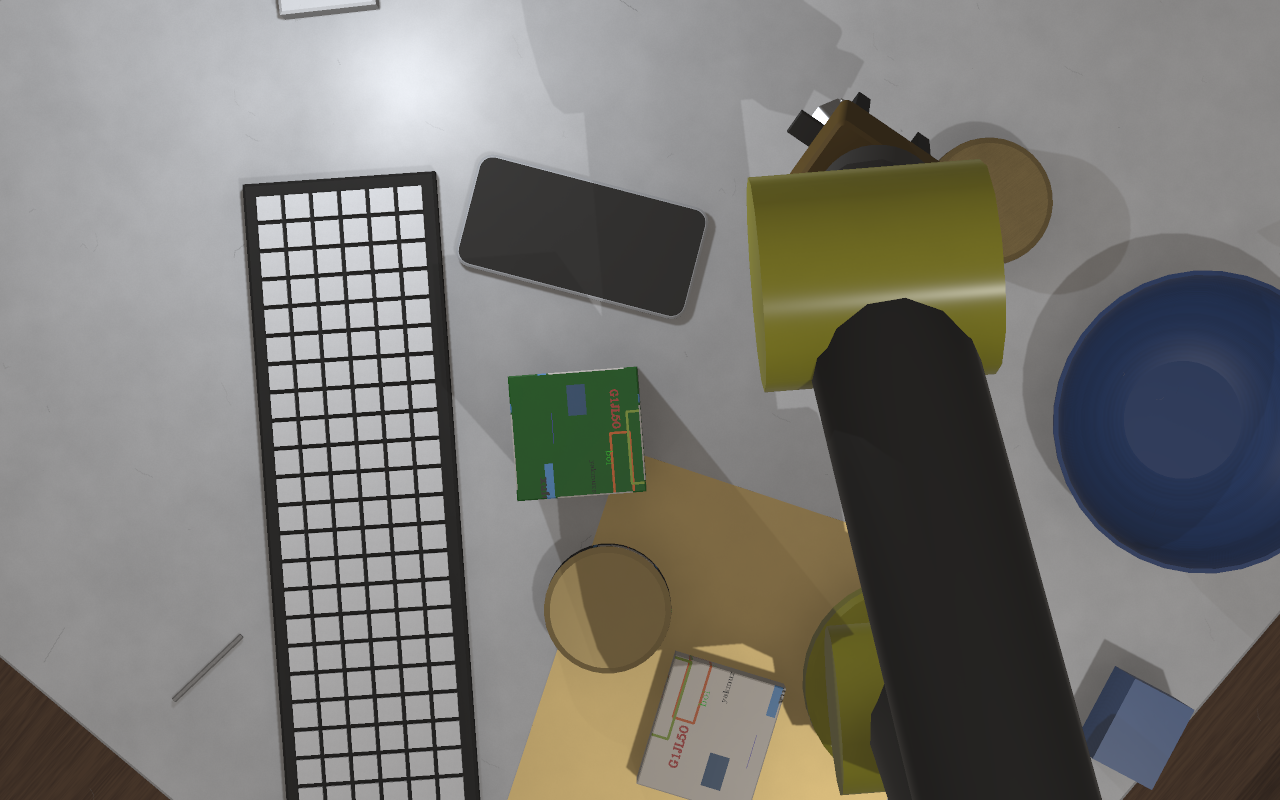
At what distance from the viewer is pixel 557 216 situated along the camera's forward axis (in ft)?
5.239

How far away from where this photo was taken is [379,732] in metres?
1.593

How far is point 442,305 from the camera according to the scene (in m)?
1.593

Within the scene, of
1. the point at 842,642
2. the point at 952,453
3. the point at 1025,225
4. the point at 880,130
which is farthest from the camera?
the point at 1025,225

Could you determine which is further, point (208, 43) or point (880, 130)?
point (208, 43)

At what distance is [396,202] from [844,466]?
1.835ft

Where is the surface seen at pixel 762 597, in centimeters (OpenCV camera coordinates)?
(8.3, 13.4, 160.8)

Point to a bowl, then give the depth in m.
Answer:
(1178, 422), 1.603 m

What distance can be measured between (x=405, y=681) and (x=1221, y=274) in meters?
0.603

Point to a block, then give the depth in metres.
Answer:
[1134, 727], 1.543 metres

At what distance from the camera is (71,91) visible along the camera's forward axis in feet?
5.263

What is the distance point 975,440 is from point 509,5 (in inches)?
24.53

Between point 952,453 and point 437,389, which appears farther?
point 437,389

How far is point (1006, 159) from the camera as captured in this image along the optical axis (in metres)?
1.569

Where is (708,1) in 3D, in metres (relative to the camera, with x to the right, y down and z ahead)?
(0.046, -0.270, 1.603)

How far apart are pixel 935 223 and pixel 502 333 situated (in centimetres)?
52.7

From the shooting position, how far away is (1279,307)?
1556 mm

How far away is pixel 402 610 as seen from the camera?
5.233 ft

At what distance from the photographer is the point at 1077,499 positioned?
154.0 cm
